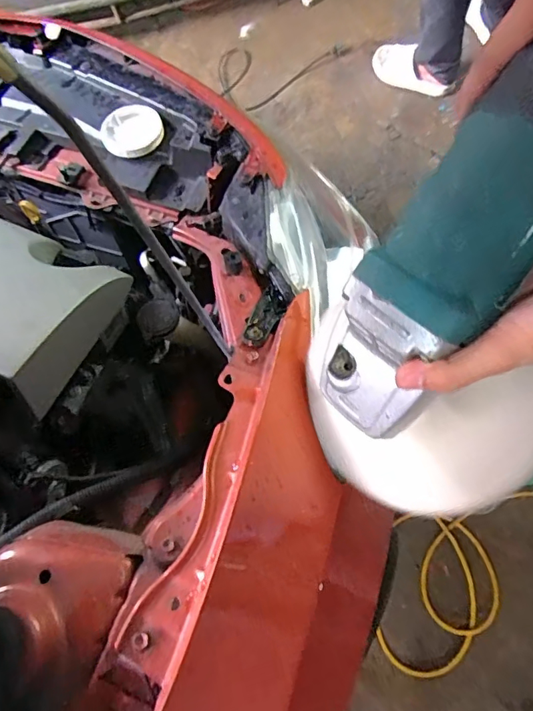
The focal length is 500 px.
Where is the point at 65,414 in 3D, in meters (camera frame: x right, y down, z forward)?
(-0.265, 0.078, 0.654)

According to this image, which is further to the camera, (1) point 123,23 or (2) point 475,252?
(1) point 123,23

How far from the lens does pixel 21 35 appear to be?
2.785 feet

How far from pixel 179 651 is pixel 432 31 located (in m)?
1.658

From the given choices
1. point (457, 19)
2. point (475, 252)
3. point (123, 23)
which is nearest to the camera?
point (475, 252)

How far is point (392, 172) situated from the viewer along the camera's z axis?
60.39 inches

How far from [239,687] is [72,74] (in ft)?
2.961

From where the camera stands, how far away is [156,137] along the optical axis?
2.485 feet

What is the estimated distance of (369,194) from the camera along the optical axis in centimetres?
150.9

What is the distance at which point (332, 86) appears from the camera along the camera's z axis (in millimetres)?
1675

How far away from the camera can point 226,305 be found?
581 millimetres

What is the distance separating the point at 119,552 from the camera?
0.437m

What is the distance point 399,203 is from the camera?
1481mm

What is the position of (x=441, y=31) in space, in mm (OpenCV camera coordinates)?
(508, -937, 1433)

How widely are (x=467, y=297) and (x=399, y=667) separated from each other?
110.1 cm

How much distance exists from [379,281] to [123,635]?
0.305m

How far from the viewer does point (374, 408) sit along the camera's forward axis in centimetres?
34.0

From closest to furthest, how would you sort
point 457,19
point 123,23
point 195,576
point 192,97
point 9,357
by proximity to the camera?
point 195,576 → point 9,357 → point 192,97 → point 457,19 → point 123,23

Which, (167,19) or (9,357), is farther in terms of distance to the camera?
(167,19)

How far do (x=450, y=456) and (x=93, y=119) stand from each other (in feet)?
2.487

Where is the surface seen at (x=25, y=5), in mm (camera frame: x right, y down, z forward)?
(-698, -1010, 1431)

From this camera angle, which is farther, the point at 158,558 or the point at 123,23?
the point at 123,23

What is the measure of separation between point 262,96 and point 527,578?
1579 millimetres
